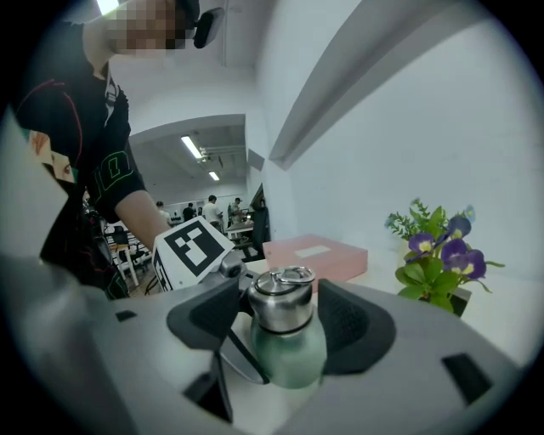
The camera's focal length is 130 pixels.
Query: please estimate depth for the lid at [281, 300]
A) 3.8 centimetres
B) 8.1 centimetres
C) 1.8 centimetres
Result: B
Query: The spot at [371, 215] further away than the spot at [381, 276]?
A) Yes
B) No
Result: A
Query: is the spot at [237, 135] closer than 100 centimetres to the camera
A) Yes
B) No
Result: B
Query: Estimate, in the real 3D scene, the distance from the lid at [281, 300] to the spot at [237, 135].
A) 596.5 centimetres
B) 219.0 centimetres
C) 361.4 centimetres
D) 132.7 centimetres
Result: C
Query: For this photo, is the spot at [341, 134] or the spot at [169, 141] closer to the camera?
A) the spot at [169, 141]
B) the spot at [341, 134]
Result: B
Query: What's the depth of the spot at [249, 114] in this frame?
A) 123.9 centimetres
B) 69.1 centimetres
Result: A
